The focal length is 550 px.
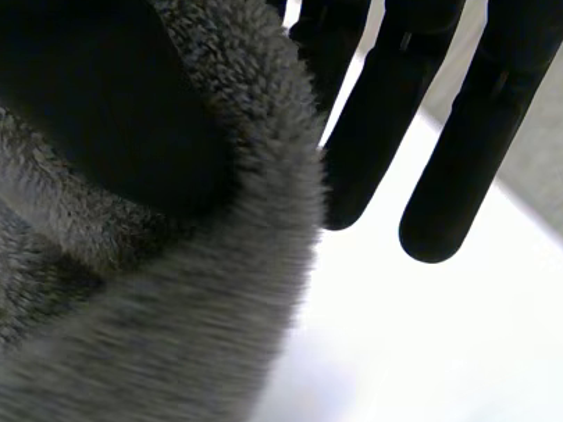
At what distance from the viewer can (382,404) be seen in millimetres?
314

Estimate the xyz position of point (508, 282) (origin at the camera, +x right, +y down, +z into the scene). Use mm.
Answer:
(199, 63, 486)

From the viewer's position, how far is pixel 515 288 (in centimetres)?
48.3

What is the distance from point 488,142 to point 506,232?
0.464 m

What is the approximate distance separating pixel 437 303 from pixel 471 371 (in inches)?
2.25

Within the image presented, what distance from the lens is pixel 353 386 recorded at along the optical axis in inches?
12.34

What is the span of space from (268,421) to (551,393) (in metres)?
0.240

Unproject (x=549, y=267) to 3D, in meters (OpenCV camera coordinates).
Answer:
(0.267, 0.056, 0.550)

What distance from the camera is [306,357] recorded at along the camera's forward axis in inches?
12.34

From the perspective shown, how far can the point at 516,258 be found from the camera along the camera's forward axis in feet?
1.725

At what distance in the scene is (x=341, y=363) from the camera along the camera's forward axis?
322mm

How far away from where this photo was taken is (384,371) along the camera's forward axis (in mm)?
334

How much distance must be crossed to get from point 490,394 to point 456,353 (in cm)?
3.4

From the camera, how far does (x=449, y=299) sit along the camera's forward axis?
421mm

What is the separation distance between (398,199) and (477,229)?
95mm

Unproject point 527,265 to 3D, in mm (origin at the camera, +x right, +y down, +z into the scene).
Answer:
(235, 53, 528)

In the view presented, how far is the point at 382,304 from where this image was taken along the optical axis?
1.243ft
